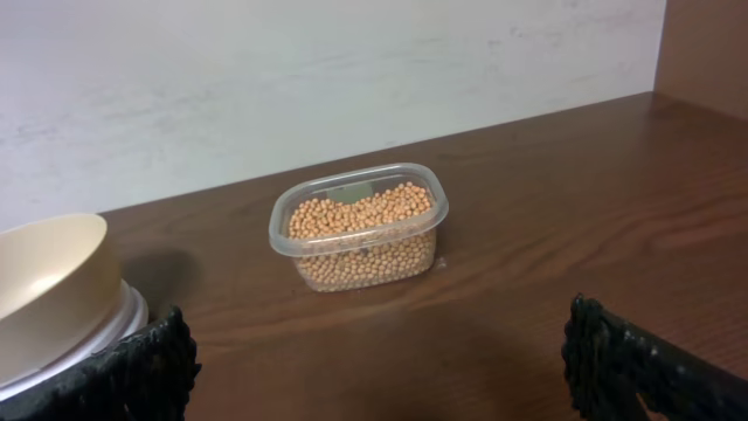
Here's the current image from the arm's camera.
Operator: How much space is there between your fingertips and the bowl located at (55,303), in inches?
Robot: 11.0
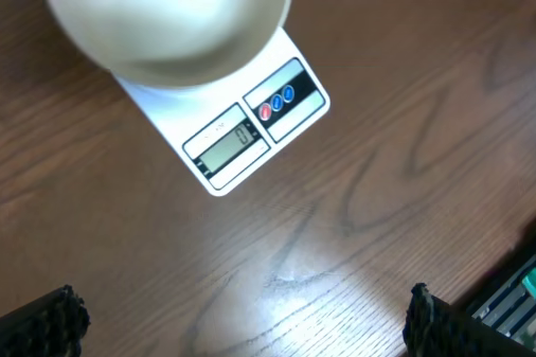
Operator: How much space is there between your fingertips and the blue MODE button located at (289,91), in inches?
Robot: 10.8
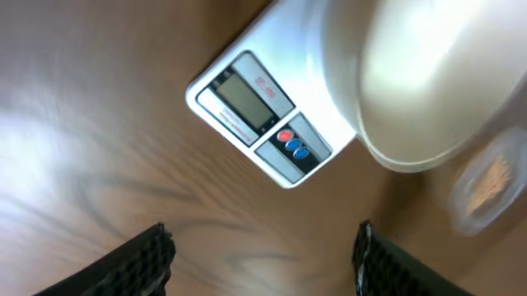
Operator: How much space is there between your fingertips and the display, in inches?
Robot: 5.4
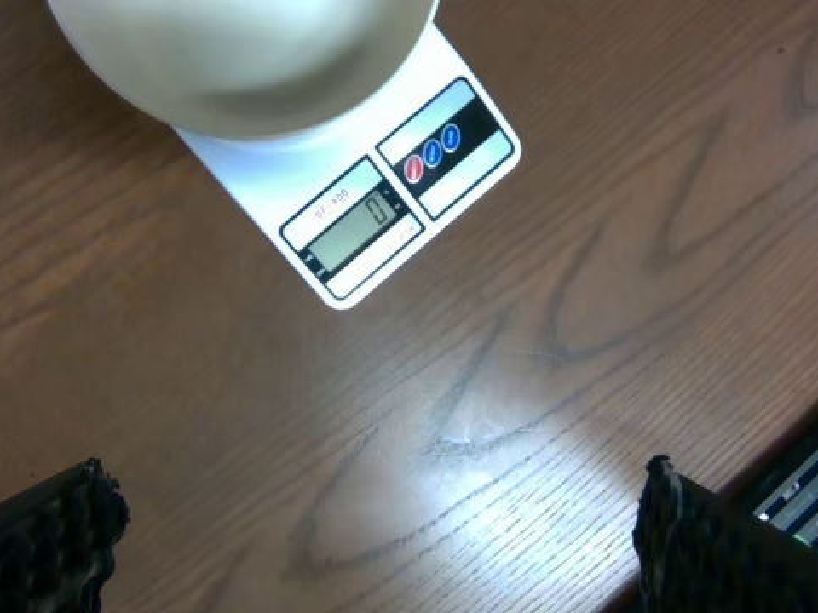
Operator: How much space is there between your fingertips and the blue MODE button located at (450,135), in inches?
Robot: 10.5
